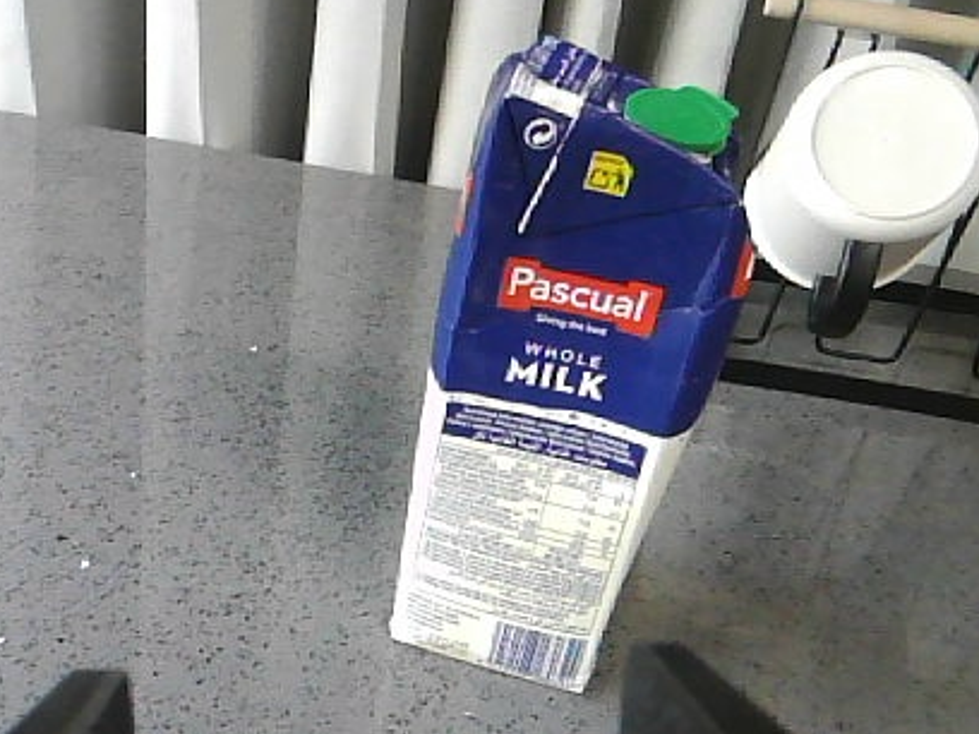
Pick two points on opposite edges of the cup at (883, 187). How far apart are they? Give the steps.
True span ≈ 8.4 cm
Edges: (793, 104), (934, 234)
Apparent span = √((934 - 793)² + (234 - 104)²) = 192 px
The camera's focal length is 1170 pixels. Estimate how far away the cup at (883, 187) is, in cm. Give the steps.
Depth = focal length × true span / apparent span = 1170 × 8.4 / 192 = 51.2 cm
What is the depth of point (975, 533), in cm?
52.9
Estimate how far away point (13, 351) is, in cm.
55.2
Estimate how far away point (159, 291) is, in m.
0.617
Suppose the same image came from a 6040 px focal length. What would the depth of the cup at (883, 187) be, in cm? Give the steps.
Depth = focal length × true span / apparent span = 6040 × 8.4 / 192 = 264.2 cm
